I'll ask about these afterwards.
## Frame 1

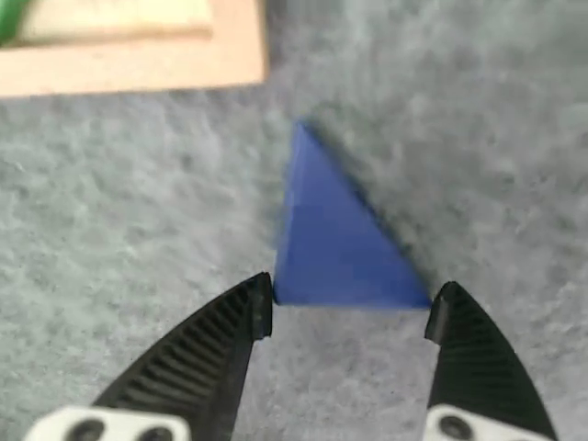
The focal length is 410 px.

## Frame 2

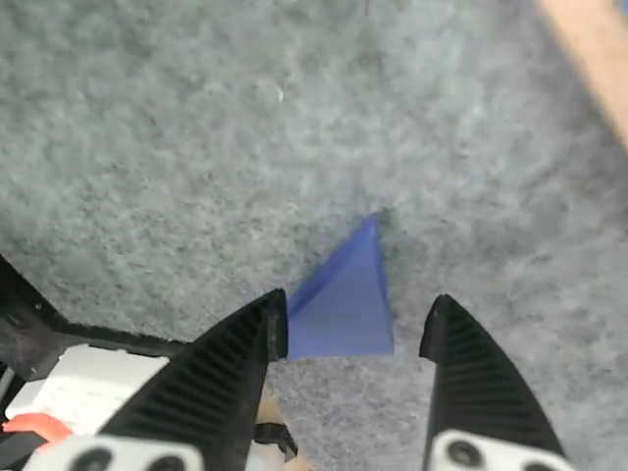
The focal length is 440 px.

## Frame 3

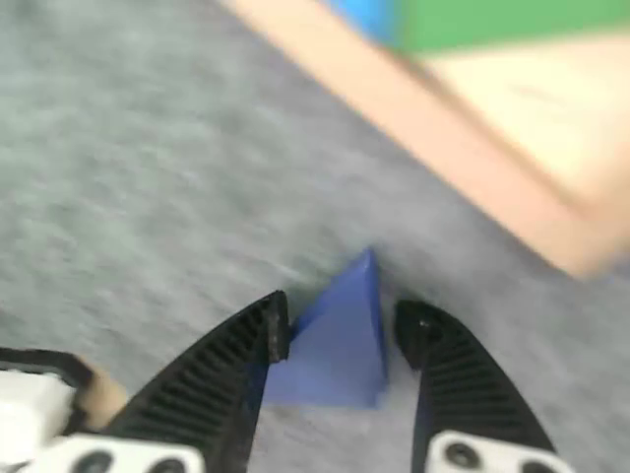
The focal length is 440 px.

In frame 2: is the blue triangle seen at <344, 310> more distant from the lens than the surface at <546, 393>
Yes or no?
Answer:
No.
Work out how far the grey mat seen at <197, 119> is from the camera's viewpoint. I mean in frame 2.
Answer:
10.5 centimetres.
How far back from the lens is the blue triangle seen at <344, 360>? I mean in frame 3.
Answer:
11.9 centimetres.
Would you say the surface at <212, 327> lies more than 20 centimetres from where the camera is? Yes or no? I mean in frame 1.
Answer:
No.
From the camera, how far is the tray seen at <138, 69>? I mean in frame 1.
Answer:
9.0 centimetres.
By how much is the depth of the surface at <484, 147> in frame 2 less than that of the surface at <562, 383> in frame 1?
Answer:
4.3 centimetres.
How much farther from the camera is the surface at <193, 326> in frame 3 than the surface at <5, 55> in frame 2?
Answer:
3.2 centimetres.
